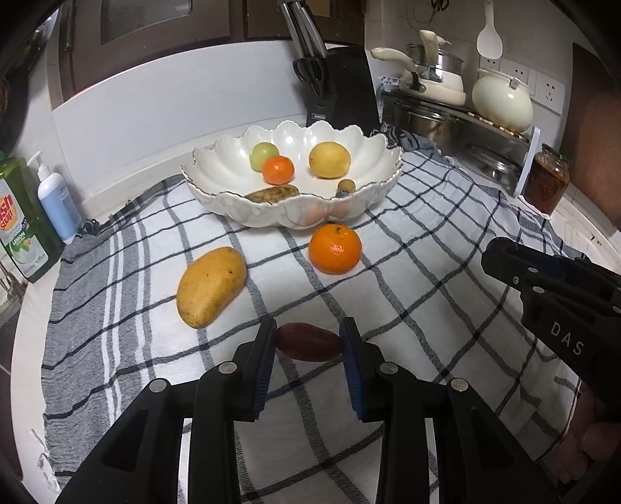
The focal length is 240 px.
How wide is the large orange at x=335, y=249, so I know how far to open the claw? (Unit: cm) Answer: 4.8 cm
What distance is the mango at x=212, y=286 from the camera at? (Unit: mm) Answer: 174 mm
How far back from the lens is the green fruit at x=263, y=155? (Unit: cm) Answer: 33.6 cm
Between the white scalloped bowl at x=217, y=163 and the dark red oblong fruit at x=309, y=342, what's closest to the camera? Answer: the dark red oblong fruit
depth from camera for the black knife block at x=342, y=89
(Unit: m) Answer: 0.360 m
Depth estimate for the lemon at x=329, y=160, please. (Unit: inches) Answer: 12.0 in
